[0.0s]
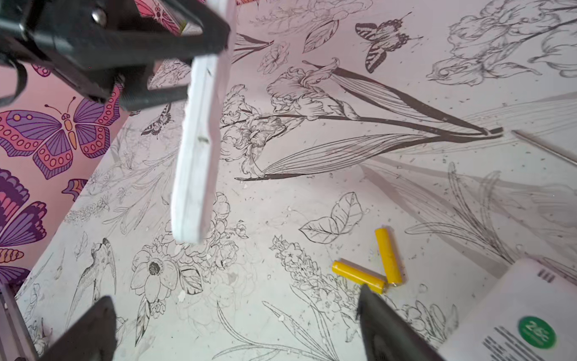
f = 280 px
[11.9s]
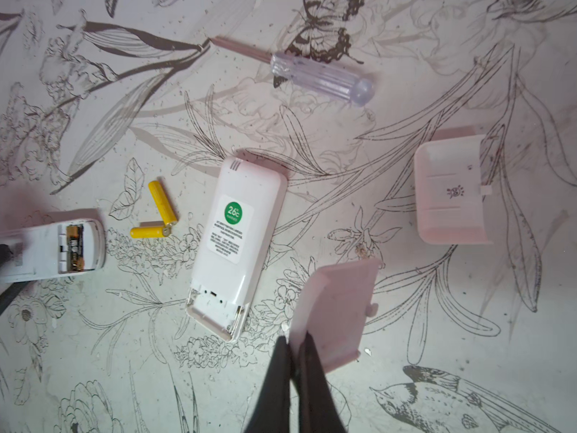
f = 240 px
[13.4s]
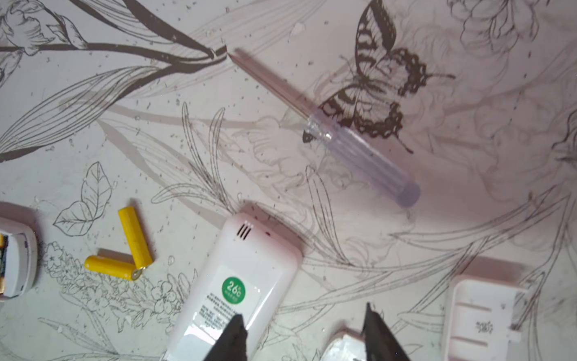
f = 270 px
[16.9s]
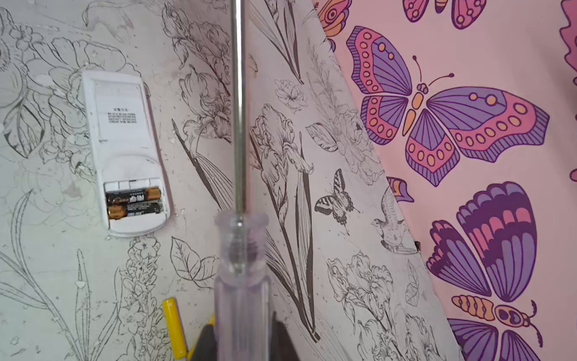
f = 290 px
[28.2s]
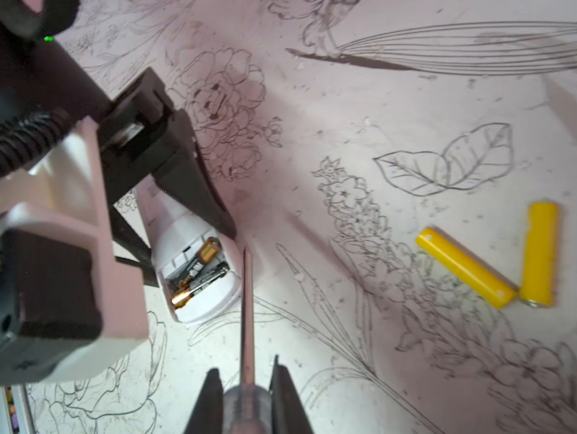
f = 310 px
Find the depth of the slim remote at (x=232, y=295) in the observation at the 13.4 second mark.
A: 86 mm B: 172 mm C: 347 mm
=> B: 172 mm
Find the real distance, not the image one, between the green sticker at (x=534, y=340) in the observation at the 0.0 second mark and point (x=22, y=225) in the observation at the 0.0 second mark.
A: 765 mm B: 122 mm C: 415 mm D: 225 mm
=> A: 765 mm
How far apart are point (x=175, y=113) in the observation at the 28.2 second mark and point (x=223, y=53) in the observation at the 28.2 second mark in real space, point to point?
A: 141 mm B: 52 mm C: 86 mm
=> A: 141 mm
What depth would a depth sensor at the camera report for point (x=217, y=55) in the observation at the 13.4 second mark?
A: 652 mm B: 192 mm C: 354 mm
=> B: 192 mm
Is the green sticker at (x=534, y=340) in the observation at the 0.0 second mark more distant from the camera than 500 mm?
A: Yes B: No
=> B: No
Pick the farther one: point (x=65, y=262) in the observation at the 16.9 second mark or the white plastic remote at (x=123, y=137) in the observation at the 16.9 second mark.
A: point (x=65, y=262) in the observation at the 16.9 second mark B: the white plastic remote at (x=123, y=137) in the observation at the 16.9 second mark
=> B: the white plastic remote at (x=123, y=137) in the observation at the 16.9 second mark
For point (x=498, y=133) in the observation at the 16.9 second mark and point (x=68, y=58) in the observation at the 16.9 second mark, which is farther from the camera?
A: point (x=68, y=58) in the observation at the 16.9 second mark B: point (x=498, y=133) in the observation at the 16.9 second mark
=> B: point (x=498, y=133) in the observation at the 16.9 second mark
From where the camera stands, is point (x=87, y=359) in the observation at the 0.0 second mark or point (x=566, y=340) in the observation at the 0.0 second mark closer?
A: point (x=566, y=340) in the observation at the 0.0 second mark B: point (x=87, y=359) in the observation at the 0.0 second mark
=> B: point (x=87, y=359) in the observation at the 0.0 second mark
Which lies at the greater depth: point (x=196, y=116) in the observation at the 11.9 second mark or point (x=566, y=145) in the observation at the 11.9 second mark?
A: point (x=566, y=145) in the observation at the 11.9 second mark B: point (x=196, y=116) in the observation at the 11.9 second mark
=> B: point (x=196, y=116) in the observation at the 11.9 second mark
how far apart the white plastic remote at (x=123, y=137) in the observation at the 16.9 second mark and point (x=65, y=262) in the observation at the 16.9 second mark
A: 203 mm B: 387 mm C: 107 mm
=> C: 107 mm
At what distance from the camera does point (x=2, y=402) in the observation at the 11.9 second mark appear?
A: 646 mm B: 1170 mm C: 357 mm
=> C: 357 mm
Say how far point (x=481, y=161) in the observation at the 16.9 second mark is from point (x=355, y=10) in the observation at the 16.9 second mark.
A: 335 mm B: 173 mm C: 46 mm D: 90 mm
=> A: 335 mm
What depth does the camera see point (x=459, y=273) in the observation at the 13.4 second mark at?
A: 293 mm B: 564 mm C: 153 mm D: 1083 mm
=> C: 153 mm
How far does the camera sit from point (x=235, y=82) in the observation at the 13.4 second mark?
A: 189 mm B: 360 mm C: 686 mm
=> A: 189 mm
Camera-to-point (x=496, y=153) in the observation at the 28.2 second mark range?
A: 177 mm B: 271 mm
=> A: 177 mm
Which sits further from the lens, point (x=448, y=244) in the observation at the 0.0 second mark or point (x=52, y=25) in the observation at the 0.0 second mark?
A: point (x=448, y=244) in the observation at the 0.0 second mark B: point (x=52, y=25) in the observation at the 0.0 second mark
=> A: point (x=448, y=244) in the observation at the 0.0 second mark
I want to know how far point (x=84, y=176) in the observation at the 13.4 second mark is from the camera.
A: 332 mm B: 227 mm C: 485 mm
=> B: 227 mm
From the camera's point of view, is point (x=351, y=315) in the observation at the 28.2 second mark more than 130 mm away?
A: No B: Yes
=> B: Yes
